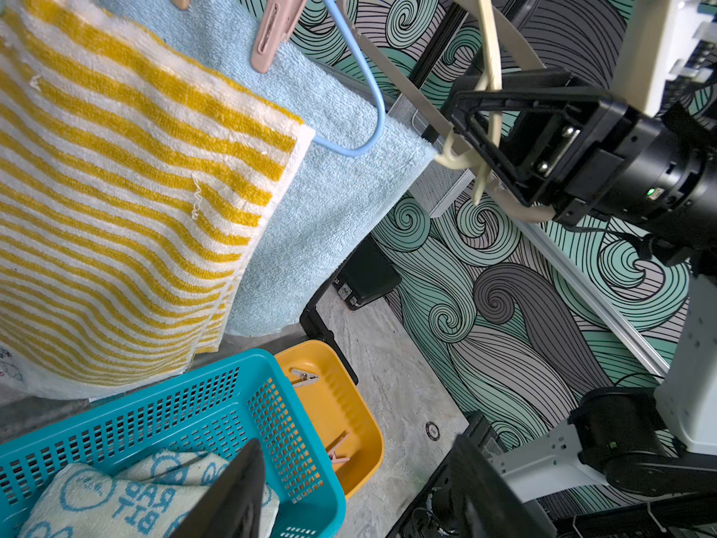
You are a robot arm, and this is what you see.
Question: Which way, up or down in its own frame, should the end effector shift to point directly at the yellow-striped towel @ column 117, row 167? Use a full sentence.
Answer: For pointing at the yellow-striped towel @ column 117, row 167, the required vertical shift in gripper coordinates is up.

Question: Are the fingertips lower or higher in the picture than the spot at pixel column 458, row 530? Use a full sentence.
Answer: The fingertips are higher in the picture.

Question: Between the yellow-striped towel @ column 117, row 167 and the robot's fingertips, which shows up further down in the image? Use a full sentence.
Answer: The robot's fingertips are further down in the image.

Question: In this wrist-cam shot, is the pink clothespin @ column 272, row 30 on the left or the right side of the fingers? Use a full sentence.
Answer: To center on the pink clothespin @ column 272, row 30, the arm must translate left.

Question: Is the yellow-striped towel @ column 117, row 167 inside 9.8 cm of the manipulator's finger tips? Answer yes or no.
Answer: No

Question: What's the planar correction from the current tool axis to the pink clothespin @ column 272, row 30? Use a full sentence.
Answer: To center the pink clothespin @ column 272, row 30 on the tool axis, the gripper moves 0.06 m left and 0.13 m up.

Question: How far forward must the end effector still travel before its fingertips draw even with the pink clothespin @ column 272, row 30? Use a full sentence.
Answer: The pink clothespin @ column 272, row 30 lies ahead of the gripper tips, along the gripper axis, by 0.18 m.

